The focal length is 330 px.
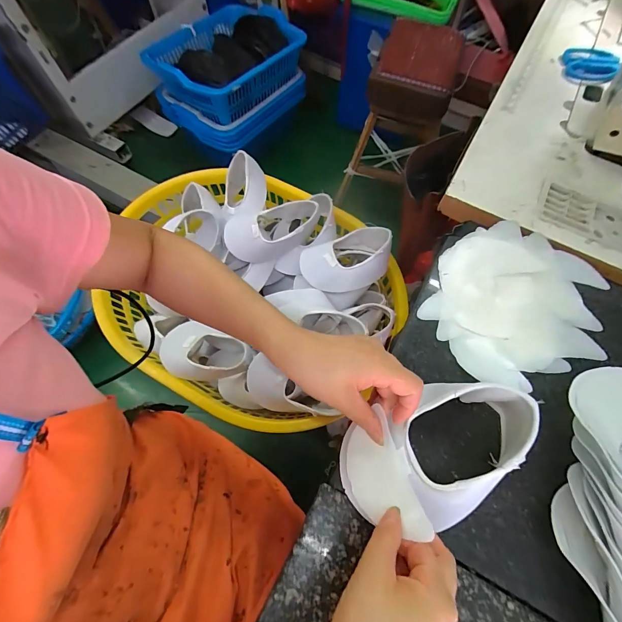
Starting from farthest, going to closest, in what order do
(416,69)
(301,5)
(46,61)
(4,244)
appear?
1. (301,5)
2. (46,61)
3. (416,69)
4. (4,244)

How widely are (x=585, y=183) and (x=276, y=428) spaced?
2.015 ft

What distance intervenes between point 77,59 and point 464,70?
157.0cm

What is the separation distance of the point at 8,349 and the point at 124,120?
1.815m

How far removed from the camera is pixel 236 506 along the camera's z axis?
1.366 feet

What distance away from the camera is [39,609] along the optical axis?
189 millimetres

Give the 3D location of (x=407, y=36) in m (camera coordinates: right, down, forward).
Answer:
(0.283, -0.799, 0.940)

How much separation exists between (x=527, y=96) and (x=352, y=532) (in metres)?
0.694

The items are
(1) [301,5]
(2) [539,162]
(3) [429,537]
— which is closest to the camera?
(3) [429,537]

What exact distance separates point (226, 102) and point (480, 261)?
1.184m

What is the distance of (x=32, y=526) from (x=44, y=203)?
0.658ft

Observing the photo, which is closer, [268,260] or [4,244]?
[4,244]

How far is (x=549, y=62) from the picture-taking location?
560 millimetres

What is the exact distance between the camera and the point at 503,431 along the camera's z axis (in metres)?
0.308

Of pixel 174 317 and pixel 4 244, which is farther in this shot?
pixel 174 317

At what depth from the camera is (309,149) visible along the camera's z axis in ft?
4.704

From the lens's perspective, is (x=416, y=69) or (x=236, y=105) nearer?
(x=416, y=69)

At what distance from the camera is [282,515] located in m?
0.414

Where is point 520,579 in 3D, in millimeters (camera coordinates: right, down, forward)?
(177, 226, 263)

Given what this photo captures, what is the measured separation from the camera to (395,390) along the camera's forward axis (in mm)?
264

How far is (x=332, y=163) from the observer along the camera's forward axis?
1.473 m

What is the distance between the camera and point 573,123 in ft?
1.668

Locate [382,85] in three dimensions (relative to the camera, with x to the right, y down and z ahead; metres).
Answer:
(0.208, -0.643, 0.925)
